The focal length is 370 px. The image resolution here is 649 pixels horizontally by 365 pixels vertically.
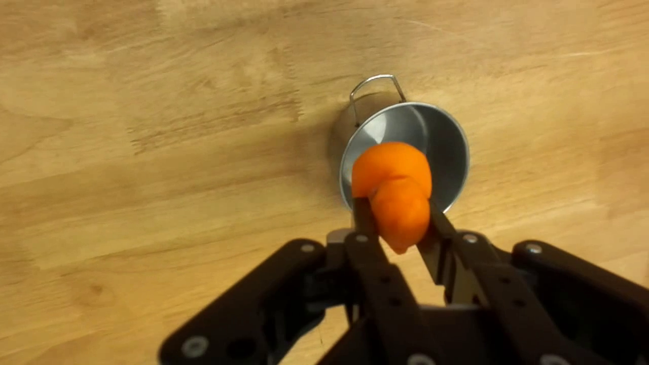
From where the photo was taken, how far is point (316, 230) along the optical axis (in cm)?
34.1

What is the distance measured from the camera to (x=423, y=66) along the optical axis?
301 millimetres

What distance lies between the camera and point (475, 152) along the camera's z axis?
339mm

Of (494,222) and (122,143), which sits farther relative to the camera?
(494,222)

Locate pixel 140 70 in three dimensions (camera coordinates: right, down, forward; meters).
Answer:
(-0.133, -0.082, 0.270)

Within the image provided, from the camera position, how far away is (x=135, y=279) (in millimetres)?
331

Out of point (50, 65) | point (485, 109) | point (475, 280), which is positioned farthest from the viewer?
point (485, 109)

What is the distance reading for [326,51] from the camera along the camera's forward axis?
0.285 meters

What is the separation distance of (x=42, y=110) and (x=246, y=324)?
274 millimetres

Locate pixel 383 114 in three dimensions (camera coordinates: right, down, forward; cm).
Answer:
(4.7, -5.6, 29.8)

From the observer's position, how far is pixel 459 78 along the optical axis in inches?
12.19

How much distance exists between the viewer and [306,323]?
4.70 inches

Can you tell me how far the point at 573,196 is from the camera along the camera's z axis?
37.6 cm

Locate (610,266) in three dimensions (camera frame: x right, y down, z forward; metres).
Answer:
(0.323, 0.094, 0.423)

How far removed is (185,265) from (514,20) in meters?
0.347

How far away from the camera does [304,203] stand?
329mm

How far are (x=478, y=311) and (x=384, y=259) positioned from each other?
2.9cm

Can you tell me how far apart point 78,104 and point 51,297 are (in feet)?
0.579

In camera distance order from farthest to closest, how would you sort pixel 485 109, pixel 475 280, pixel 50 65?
pixel 485 109 > pixel 50 65 > pixel 475 280

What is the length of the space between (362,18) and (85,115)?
218mm

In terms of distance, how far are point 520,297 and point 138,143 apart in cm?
28.1

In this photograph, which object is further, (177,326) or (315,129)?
(177,326)
